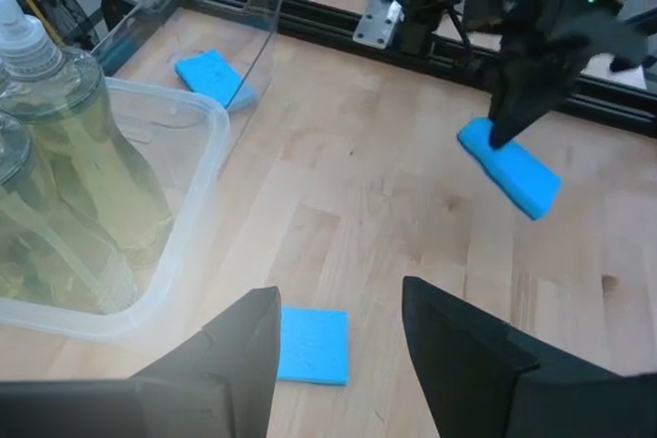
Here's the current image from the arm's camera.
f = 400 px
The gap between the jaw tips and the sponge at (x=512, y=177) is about 30.5 centimetres.
